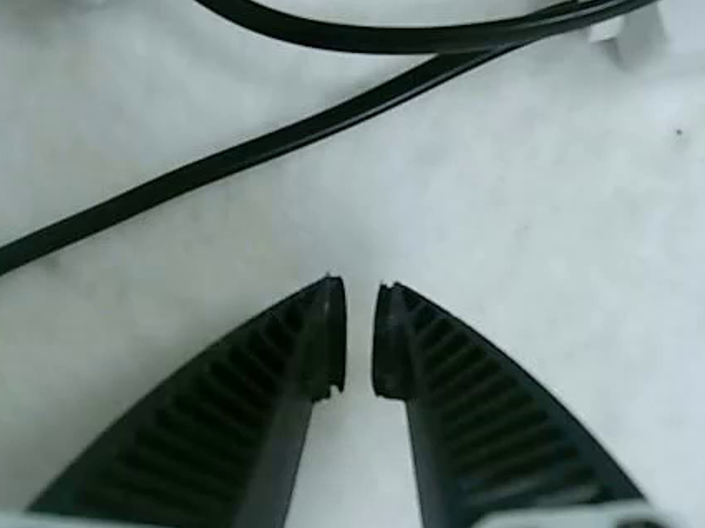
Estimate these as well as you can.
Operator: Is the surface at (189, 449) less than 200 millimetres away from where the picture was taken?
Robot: Yes.
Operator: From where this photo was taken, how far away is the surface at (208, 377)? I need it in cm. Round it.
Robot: 11 centimetres.
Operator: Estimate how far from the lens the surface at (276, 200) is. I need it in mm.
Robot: 140 millimetres.
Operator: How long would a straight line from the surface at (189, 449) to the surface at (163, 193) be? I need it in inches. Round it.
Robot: 2 inches.
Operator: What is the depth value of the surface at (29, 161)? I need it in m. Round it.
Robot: 0.14 metres.
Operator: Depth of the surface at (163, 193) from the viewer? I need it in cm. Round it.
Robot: 14 centimetres.
